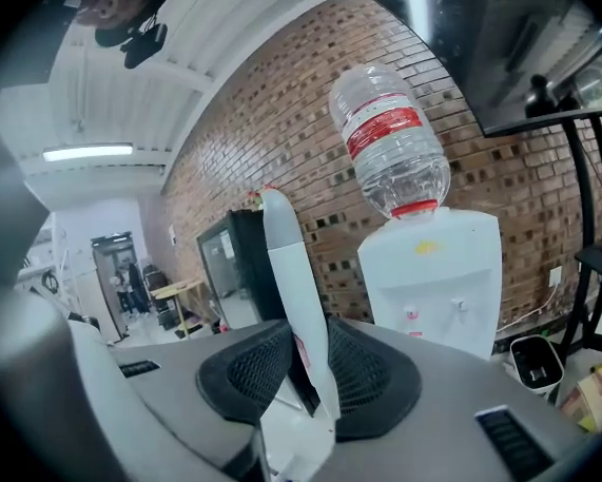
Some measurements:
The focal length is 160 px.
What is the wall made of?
Brick
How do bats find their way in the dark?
Many bats use echolocation, listening for echoes of their own calls.
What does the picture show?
A wide-angle view from a gripper holding a long white object in a room with a white water dispenser.
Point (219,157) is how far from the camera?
48.5 inches.
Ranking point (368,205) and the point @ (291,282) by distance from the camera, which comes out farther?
Point (368,205).
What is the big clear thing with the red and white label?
A large water bottle
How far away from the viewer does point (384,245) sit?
12.3 inches.
